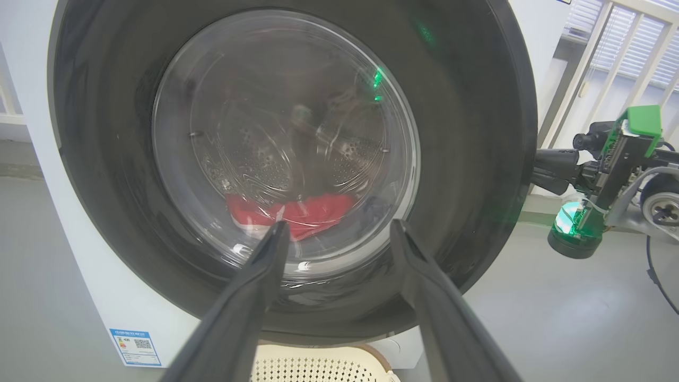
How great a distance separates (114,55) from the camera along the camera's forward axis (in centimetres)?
22.3

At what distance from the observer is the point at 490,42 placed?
21.3cm

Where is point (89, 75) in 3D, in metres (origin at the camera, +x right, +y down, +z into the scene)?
(-0.232, -0.100, 0.224)

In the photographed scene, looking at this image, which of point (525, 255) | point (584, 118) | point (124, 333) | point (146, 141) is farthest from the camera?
point (584, 118)

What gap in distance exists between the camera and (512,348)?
0.627 m

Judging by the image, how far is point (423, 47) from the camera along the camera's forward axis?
0.787 feet

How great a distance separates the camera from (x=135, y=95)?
25.4 centimetres

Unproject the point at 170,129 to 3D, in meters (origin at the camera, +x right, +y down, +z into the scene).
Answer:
(-0.200, -0.064, 0.297)

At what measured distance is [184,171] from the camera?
0.326m

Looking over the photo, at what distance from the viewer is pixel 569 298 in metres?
0.815

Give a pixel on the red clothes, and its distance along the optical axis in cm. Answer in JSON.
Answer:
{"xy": [303, 210], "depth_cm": 39.9}

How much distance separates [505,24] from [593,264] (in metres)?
1.287

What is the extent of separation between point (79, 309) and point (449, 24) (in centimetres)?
87.7

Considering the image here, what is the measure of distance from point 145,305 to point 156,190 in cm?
21.1

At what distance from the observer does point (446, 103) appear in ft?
0.840

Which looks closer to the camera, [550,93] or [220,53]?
[220,53]

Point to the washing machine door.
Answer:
(477, 159)

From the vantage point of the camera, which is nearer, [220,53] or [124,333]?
[220,53]
